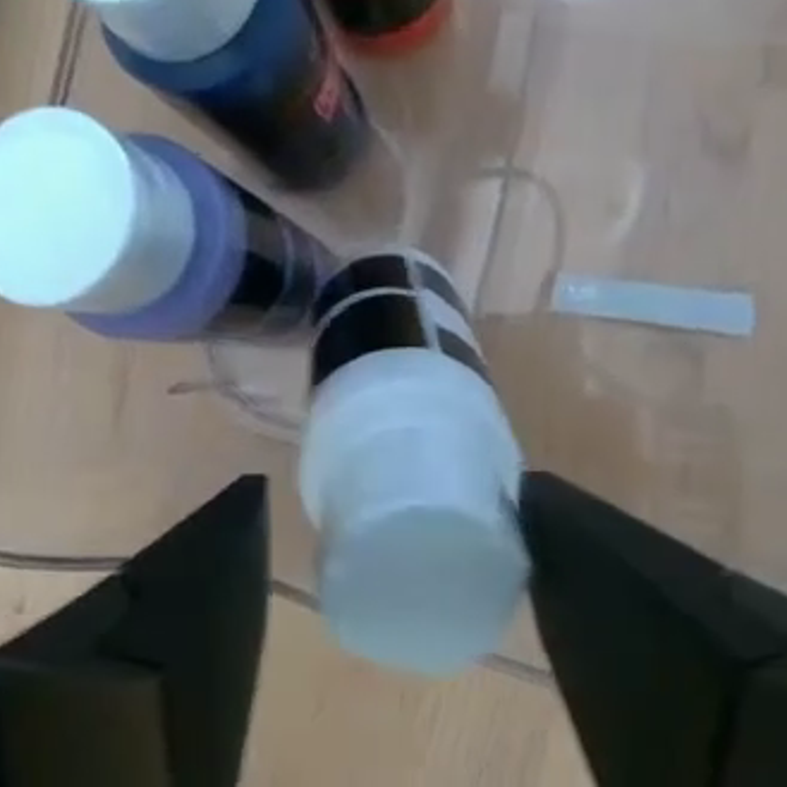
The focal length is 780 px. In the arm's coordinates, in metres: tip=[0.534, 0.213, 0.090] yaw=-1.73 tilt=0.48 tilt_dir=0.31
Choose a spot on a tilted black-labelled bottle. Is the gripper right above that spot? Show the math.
Tilted black-labelled bottle: pixel (388, 321)
Spot straight below the gripper: (388, 499)
Offset right in the image ≈ -0.002 m
Offset up in the image ≈ 0.028 m
Image right, in the arm's axes = (cos(yaw), sin(yaw)) = (cos(-1.73), sin(-1.73)) = (-0.159, -0.987)
Image up, in the arm's axes = (-sin(yaw), cos(yaw)) = (0.987, -0.159)
Move = offset right * image right + offset up * image up = -0.002 * (-0.159, -0.987) + 0.028 * (0.987, -0.159) = (0.028, -0.002) m
Target = tip + move = (0.534, 0.213) + (0.028, -0.002) = (0.562, 0.211) m
Distance to move = sqrt(0.028^2 + (-0.002)^2) = 0.028 m
Lined up (within 0.02 m)? 0.028 >= 0.02, so no
